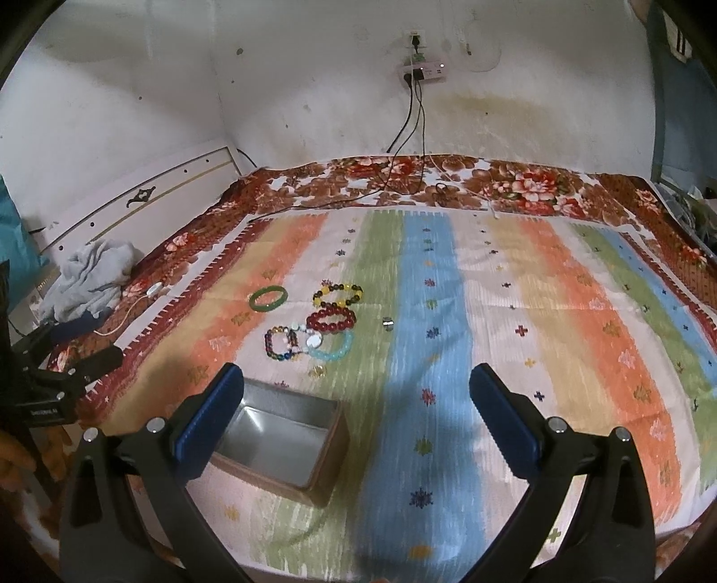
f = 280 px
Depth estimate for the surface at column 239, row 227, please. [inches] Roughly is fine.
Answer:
32 inches.
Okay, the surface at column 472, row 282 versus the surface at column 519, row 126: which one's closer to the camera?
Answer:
The surface at column 472, row 282.
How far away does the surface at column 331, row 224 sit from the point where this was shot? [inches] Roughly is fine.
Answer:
29 inches.
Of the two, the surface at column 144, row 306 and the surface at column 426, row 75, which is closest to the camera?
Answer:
The surface at column 144, row 306.
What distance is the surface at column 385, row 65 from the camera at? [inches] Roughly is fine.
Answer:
33 inches.
